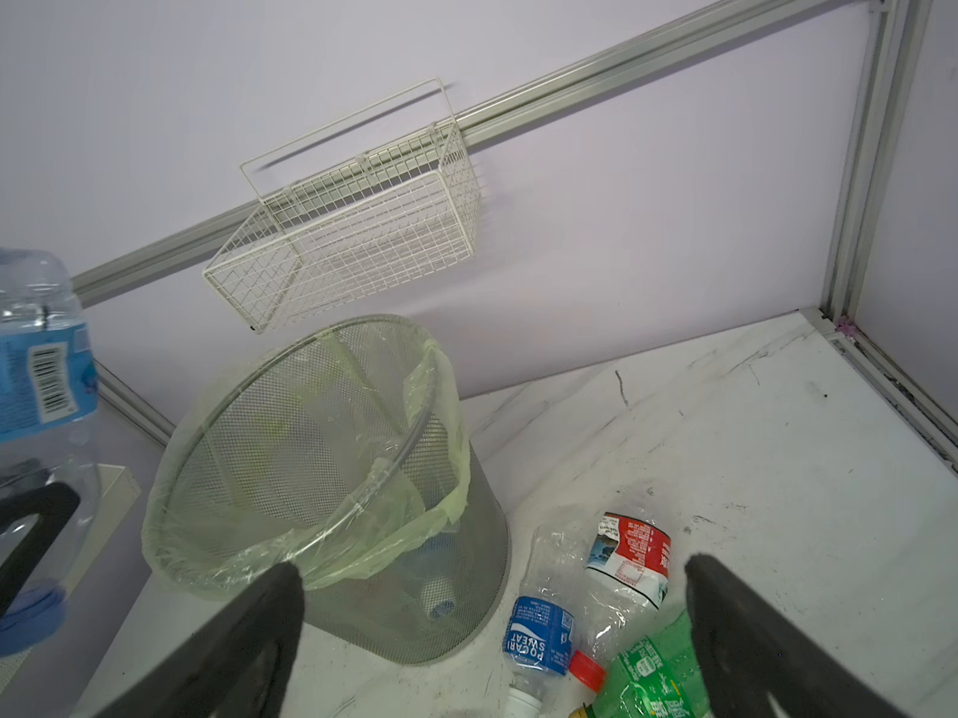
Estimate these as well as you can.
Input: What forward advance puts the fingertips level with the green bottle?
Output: 11.5cm in the pointing direction.
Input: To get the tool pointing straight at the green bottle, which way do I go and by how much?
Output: 13.0cm to the right and 27.9cm down.
